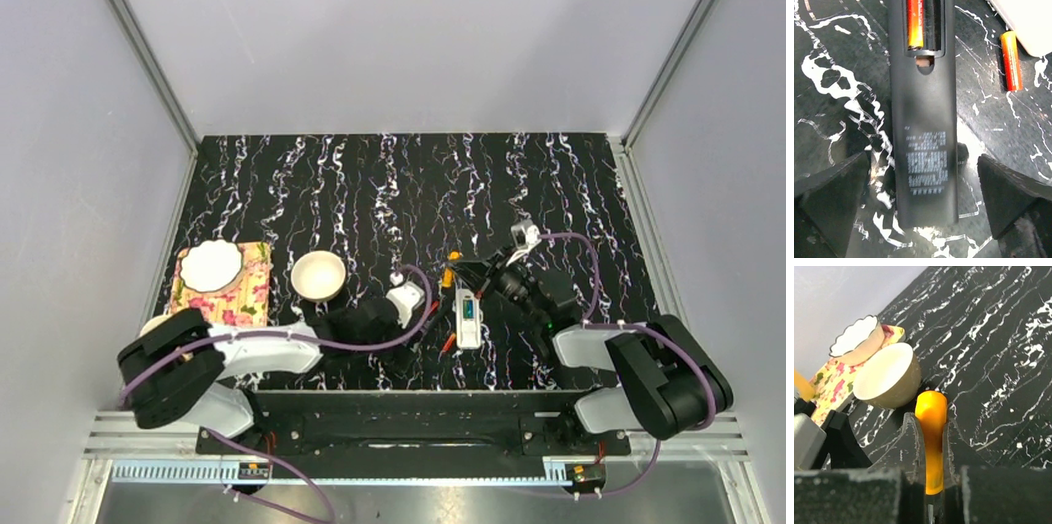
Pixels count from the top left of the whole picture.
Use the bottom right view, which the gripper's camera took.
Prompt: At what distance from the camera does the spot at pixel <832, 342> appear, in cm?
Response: 76.8 centimeters

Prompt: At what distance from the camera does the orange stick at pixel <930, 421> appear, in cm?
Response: 12.6 centimeters

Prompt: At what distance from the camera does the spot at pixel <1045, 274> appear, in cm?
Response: 44.3 centimeters

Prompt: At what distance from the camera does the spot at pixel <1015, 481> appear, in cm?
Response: 3.7 centimeters

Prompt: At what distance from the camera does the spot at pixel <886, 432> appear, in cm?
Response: 42.0 centimeters

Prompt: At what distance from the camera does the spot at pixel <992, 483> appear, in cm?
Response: 3.7 centimeters

